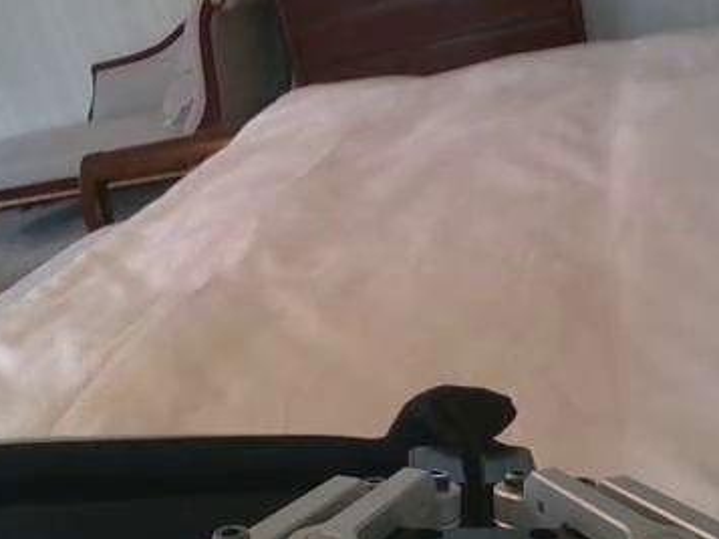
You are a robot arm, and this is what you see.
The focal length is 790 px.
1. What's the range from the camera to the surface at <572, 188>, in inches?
about 29.4 inches
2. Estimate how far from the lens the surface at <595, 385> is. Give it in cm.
about 46.8 centimeters
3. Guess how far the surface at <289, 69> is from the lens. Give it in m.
about 3.561 meters
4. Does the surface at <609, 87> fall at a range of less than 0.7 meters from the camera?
nope
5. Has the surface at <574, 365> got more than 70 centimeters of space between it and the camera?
nope
